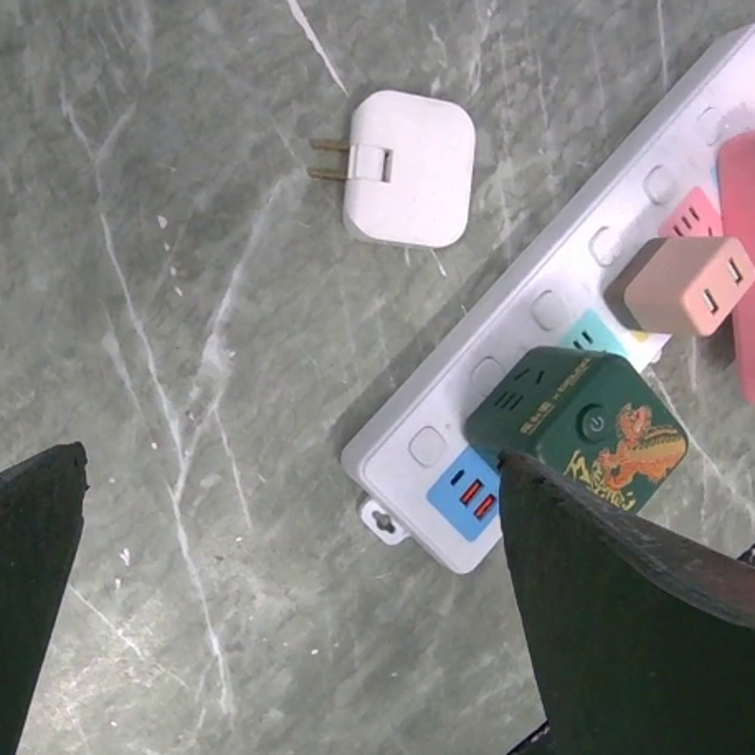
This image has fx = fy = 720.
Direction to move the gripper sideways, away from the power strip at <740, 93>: left.
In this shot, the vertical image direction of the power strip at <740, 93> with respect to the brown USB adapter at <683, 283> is up.
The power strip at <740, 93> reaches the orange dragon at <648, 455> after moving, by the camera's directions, 78 mm to the left, 168 mm down and 69 mm back.
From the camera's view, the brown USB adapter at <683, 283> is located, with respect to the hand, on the right.
